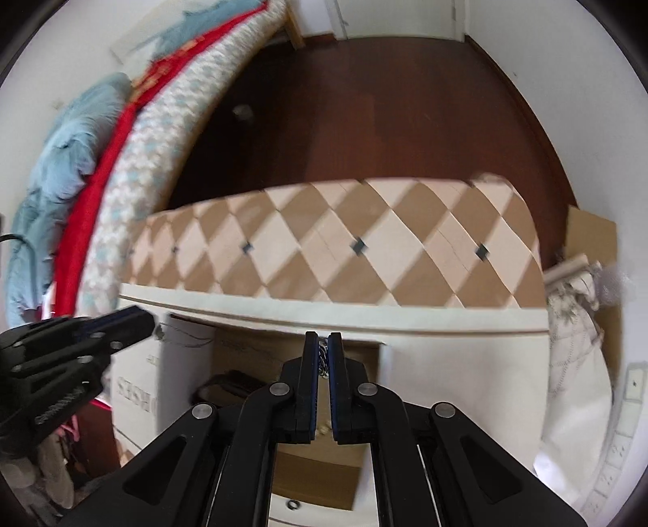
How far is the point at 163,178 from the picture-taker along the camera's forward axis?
437 millimetres

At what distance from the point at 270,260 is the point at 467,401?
232mm

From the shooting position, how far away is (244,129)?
1.017 meters

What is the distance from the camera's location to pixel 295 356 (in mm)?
217

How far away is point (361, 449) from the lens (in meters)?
0.179

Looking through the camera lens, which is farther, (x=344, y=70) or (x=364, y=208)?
(x=344, y=70)

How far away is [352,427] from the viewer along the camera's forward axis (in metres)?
0.064

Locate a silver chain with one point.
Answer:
(322,358)

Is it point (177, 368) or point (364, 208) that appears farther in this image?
point (364, 208)

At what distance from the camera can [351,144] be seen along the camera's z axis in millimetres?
832

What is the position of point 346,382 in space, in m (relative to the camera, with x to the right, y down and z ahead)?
(0.008, 0.038, 0.082)

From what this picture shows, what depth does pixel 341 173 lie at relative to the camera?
31.55 inches

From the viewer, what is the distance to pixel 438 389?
0.180 meters

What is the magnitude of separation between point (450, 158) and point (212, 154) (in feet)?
3.418

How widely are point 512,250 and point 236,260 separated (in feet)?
0.950

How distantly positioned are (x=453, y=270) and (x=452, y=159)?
0.737m

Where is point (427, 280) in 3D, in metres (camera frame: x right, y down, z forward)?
(0.093, 0.004, 0.209)

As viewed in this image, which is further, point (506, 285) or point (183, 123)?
point (183, 123)
